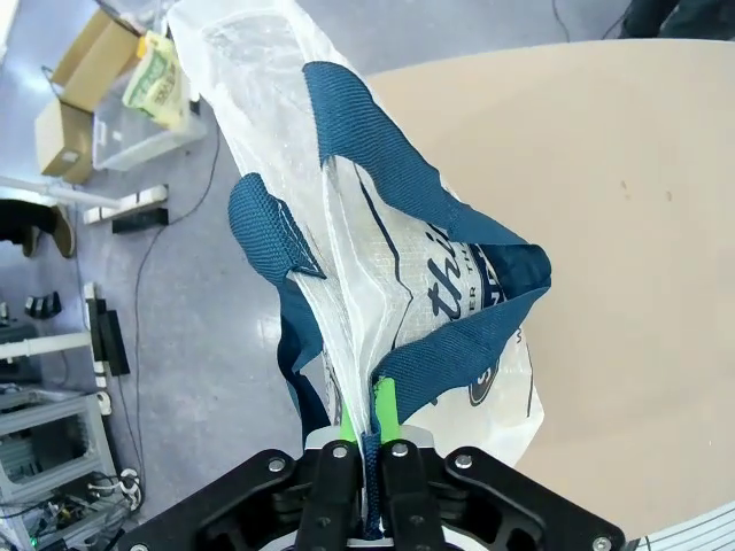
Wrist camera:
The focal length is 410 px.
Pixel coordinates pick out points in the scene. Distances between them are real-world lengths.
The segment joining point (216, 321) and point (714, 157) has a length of 1.500 meters.
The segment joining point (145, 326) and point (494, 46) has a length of 1.708 meters.
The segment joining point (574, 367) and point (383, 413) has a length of 0.344 meters.
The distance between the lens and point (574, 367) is 0.396 meters.
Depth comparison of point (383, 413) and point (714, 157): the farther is point (714, 157).
